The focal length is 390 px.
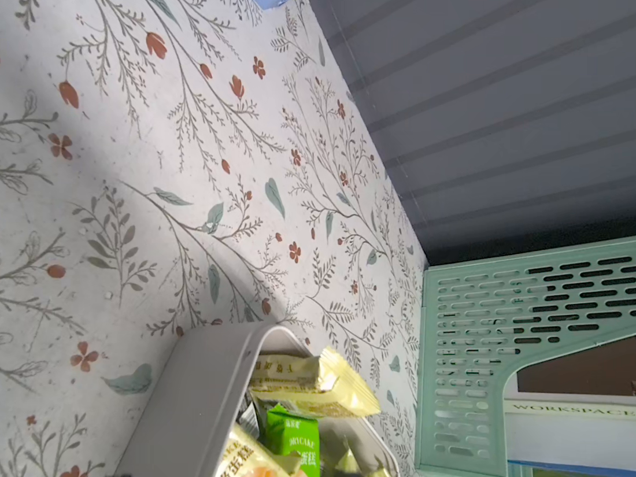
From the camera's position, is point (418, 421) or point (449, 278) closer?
point (418, 421)

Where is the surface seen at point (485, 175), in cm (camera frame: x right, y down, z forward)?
(20.3, -7.1, 56.7)

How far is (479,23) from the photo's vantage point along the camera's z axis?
1.500ft

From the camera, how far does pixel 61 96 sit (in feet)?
0.554

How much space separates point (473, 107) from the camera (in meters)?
0.512

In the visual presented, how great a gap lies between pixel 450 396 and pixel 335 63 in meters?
0.384

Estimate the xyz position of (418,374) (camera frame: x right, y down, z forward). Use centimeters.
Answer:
(12.2, 16.5, 52.7)

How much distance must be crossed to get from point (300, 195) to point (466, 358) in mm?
307

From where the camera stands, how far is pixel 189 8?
0.262 meters

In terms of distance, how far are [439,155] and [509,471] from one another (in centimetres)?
36.4

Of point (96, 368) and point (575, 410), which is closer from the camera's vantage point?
point (96, 368)

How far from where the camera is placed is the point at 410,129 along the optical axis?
54.2 cm

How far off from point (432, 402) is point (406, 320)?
0.096 meters

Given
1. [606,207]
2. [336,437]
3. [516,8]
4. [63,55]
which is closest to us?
[63,55]

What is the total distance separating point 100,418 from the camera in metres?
0.156

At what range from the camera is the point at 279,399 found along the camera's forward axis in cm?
22.4

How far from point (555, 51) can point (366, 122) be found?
18.8 centimetres

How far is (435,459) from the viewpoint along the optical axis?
465 millimetres

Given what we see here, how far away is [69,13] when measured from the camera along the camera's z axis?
180 millimetres

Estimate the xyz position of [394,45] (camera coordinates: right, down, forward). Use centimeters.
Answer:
(7.6, -19.7, 48.1)

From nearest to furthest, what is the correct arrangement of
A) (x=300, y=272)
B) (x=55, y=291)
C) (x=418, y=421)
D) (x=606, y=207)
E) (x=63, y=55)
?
(x=55, y=291) < (x=63, y=55) < (x=300, y=272) < (x=418, y=421) < (x=606, y=207)

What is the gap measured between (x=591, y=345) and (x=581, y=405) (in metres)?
0.059
